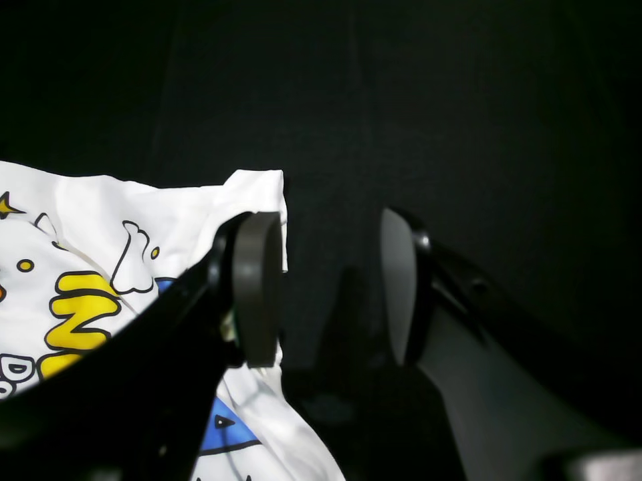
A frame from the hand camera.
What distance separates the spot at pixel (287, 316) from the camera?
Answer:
approx. 30.4 cm
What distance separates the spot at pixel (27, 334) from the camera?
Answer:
approx. 28.7 cm
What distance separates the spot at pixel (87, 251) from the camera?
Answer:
approx. 30.7 cm
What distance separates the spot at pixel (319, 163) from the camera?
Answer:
approx. 36.3 cm
